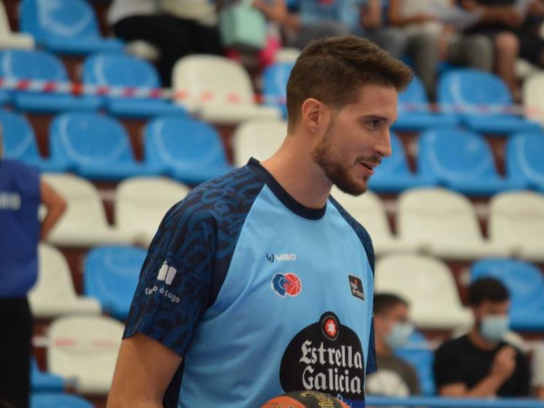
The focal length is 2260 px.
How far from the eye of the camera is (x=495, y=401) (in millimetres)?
10355

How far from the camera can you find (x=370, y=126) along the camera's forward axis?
494 cm

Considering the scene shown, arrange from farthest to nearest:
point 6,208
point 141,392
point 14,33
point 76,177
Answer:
1. point 14,33
2. point 76,177
3. point 6,208
4. point 141,392

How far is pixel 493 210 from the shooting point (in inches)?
628

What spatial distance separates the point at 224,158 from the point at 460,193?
1833 millimetres

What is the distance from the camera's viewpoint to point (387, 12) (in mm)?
18836

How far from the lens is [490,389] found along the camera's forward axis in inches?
466

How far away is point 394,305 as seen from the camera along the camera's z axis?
1207 cm

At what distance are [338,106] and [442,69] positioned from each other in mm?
14413

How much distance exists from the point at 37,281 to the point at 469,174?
4722mm

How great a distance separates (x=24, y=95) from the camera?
606 inches

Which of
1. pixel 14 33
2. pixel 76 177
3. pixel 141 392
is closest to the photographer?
pixel 141 392

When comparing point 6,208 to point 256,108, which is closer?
point 6,208

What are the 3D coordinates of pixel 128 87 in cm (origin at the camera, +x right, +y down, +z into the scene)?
(-104, -84, 1627)

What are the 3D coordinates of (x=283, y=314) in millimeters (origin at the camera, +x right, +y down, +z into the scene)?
(25, 234, 4766)

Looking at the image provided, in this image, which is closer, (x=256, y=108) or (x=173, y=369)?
(x=173, y=369)

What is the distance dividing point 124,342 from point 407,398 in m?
5.67

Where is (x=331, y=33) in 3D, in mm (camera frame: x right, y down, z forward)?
(455, -1294, 17164)

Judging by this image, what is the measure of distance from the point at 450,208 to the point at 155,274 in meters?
11.0

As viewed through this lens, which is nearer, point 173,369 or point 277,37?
point 173,369

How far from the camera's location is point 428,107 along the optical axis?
17.7m

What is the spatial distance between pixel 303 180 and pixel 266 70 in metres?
12.2

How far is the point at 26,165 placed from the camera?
11.1 metres
